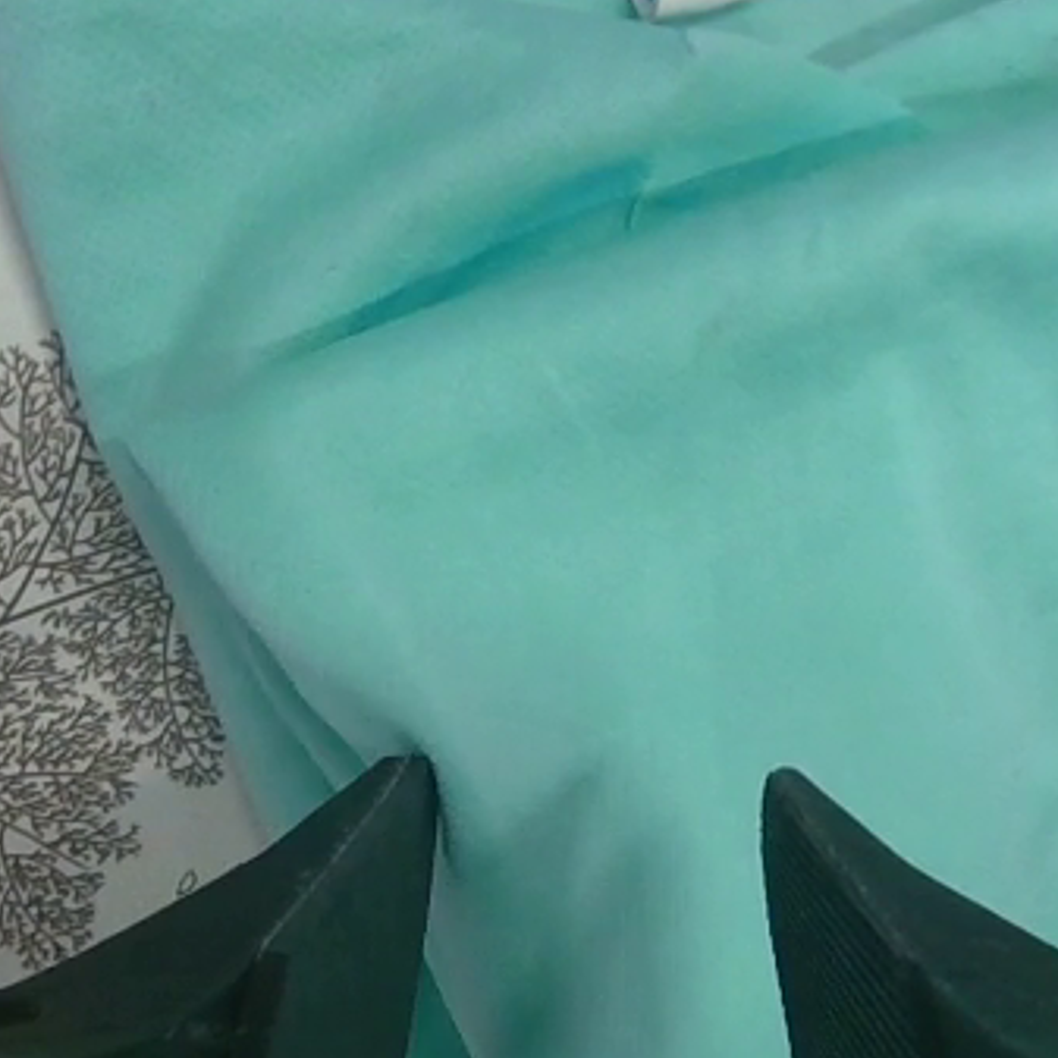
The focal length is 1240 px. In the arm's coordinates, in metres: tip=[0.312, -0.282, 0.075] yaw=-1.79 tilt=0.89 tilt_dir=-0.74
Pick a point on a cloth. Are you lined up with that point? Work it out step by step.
Cloth: at (613, 412)
Spot straight below the gripper: (523, 763)
Offset right in the picture ~ 0.017 m
Offset up in the picture ~ 0.047 m
Picture right, in the arm's axes = (cos(yaw), sin(yaw)) = (cos(-1.79), sin(-1.79)) = (-0.217, -0.976)
Picture up, in the arm's axes = (-sin(yaw), cos(yaw)) = (0.976, -0.217)
Move = offset right * picture right + offset up * picture up = 0.017 * (-0.217, -0.976) + 0.047 * (0.976, -0.217) = (0.042, -0.027) m
New position = tip + move = (0.312, -0.282) + (0.042, -0.027) = (0.354, -0.309) m
Length of the move = sqrt(0.042**2 + (-0.027)**2) = 0.050 m
Lined up (within 0.02 m)? 0.050 >= 0.02, so no
